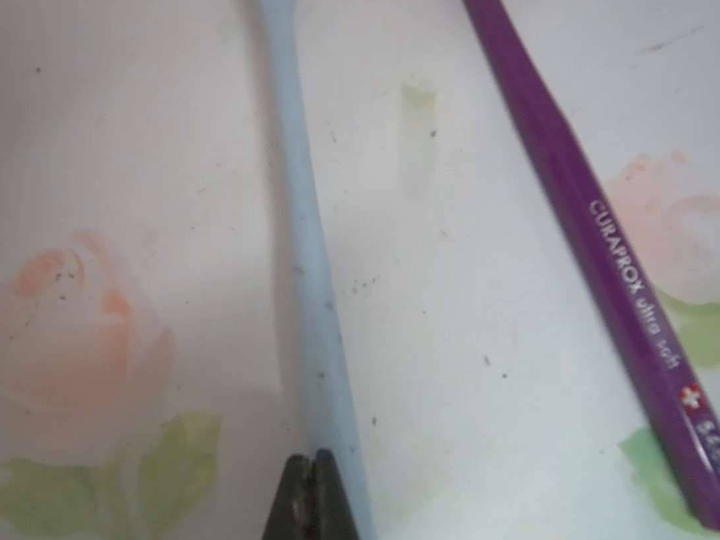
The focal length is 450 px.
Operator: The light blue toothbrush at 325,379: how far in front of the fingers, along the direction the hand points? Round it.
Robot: 0.02m
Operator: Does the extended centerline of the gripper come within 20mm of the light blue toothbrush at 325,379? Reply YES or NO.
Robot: YES
